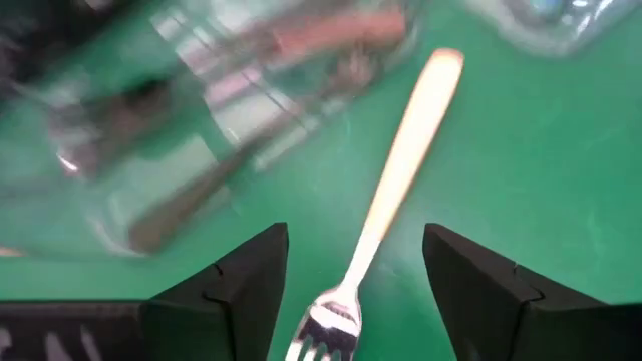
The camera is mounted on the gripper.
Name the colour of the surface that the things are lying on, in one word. Green
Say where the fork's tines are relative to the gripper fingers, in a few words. between the two fingers
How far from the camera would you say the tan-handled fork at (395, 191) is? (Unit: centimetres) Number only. 15.8
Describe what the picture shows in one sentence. A fork lies on a green surface between two dark gripper fingers, with blurry brown and reddish items in clear plastic behind it.
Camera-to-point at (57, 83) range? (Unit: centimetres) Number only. 22.4
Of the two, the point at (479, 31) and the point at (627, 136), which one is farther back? point at (479, 31)
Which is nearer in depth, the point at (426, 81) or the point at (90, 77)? point at (426, 81)
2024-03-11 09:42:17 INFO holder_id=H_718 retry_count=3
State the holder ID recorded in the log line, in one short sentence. The holder ID is H_718.
